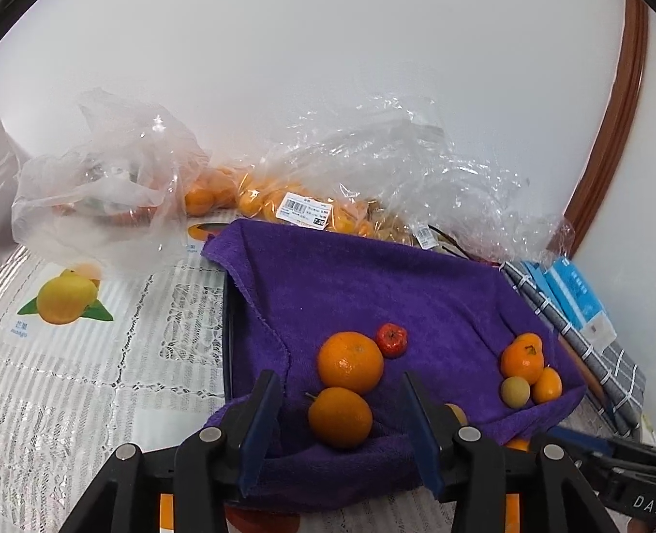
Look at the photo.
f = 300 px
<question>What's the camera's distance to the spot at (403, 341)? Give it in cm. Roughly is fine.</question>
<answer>~20 centimetres</answer>
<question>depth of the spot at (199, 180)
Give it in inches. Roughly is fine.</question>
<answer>~12 inches</answer>
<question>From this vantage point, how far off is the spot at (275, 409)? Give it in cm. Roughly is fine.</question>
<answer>~10 centimetres</answer>
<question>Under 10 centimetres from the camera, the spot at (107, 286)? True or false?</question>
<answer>false</answer>
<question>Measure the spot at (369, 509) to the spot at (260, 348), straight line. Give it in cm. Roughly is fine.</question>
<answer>~11 centimetres</answer>
